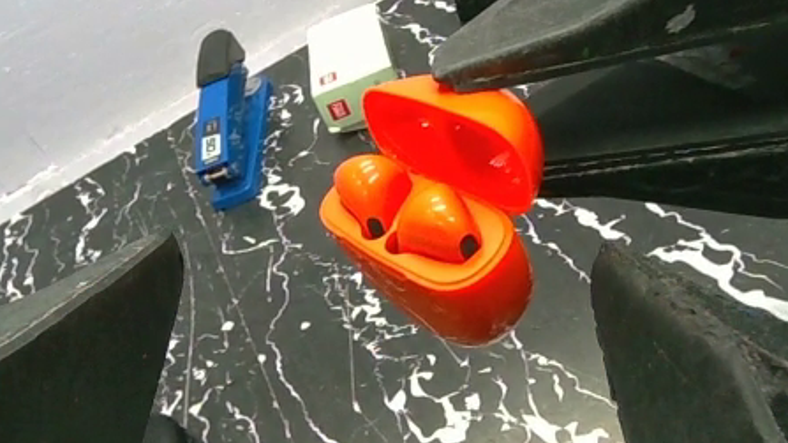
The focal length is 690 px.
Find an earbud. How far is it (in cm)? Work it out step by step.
Position in the image: (374, 184)
Edges: (348, 209), (405, 170)
Apparent span = sqrt((405 - 348)^2 + (209 - 170)^2) = 69 px
True span ≈ 1.4 cm
Depth = focal length * true span / apparent span = 690 * 1.4 / 69 = 14.0 cm
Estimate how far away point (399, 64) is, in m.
0.52
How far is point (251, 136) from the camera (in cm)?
49.5
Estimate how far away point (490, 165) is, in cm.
12.8
